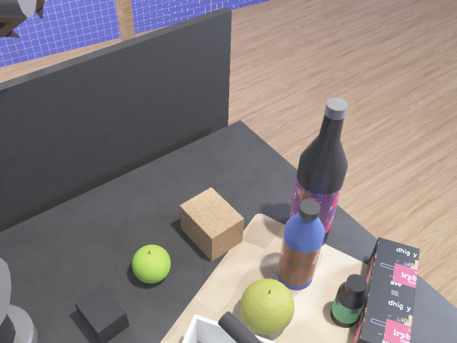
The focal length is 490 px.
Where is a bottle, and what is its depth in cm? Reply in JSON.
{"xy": [300, 246], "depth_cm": 73.7}
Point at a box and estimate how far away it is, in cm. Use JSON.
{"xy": [211, 224], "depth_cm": 83.3}
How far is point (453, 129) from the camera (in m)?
2.374
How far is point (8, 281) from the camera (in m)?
0.665
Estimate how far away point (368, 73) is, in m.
2.682
